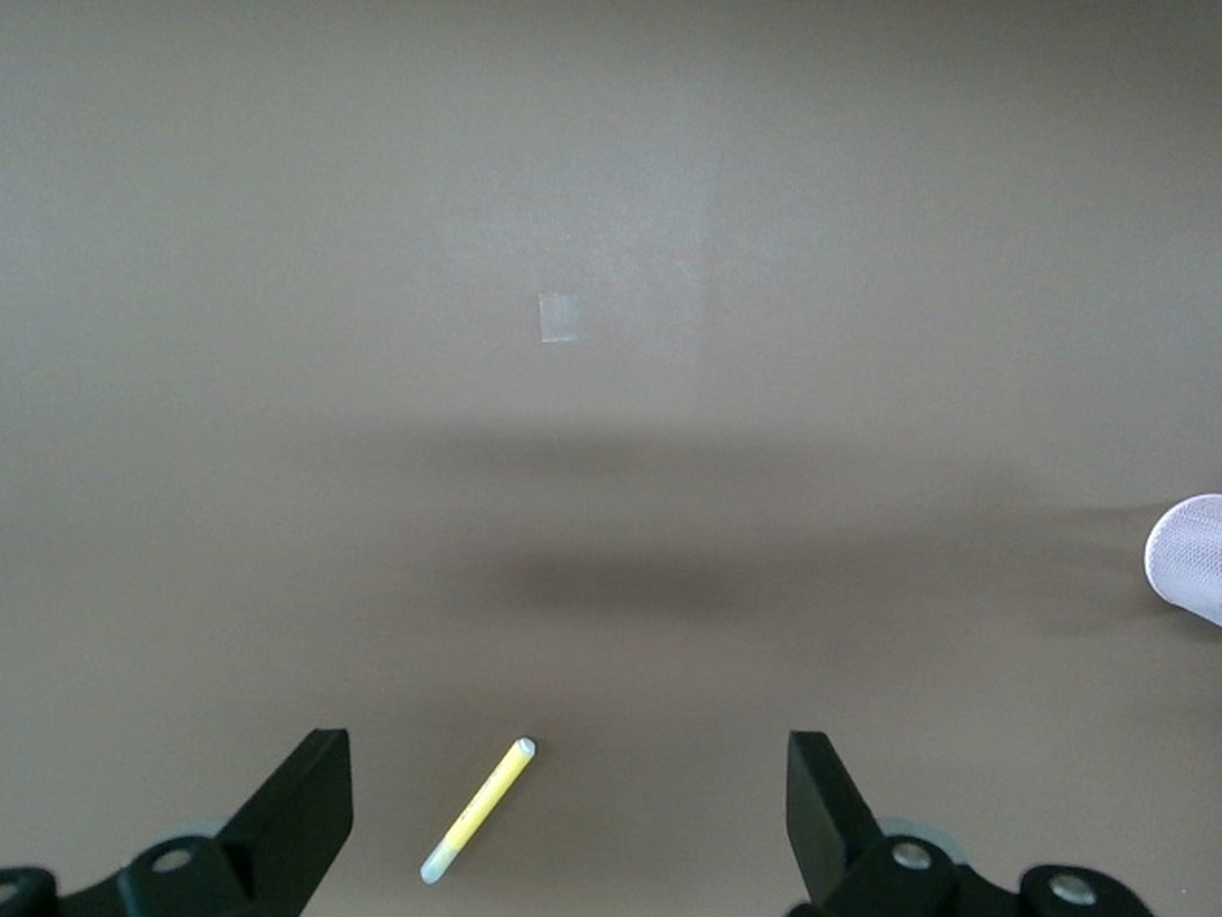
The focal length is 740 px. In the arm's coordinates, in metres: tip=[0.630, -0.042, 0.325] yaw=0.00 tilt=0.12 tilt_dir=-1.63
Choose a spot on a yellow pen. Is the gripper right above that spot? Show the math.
Yellow pen: at (476, 810)
Spot straight below the gripper: (604, 458)
Gap right in the image: about -0.096 m
Gap up in the image: about -0.252 m
Image right, in the arm's axes = (cos(yaw), sin(yaw)) = (cos(0.00), sin(0.00)) = (1.000, 0.000)
Image up, in the arm's axes = (-sin(yaw), cos(yaw)) = (0.000, 1.000)
Move = gap right * image right + gap up * image up = -0.096 * (1.000, 0.000) + (-0.252) * (0.000, 1.000) = (-0.096, -0.252) m
Target = tip + move = (0.630, -0.042) + (-0.096, -0.252) = (0.534, -0.294) m
Distance to move = sqrt((-0.096)^2 + (-0.252)^2) = 0.270 m
Lined up (within 0.02 m)? 0.270 >= 0.02, so no
